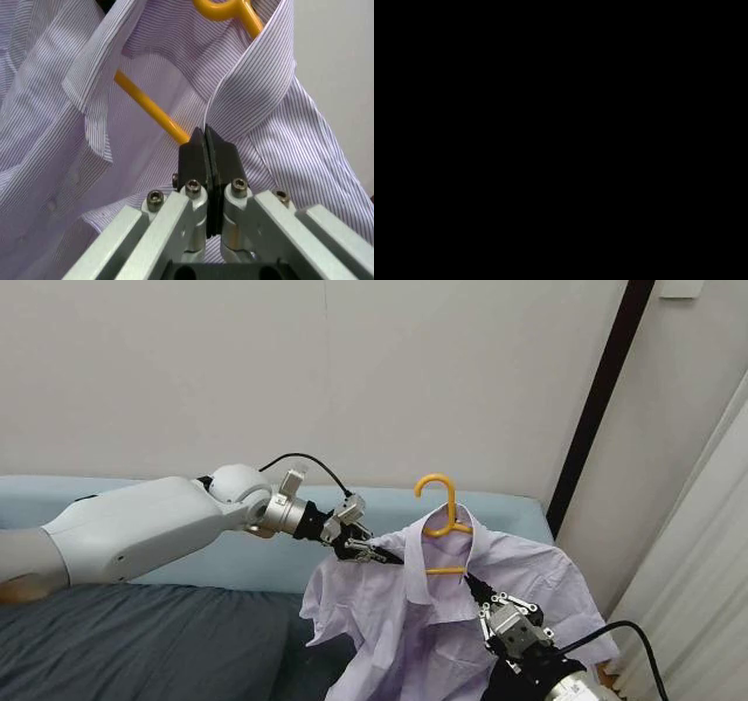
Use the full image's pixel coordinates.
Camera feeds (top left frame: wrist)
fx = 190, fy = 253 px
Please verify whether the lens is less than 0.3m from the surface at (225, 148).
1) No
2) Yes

2

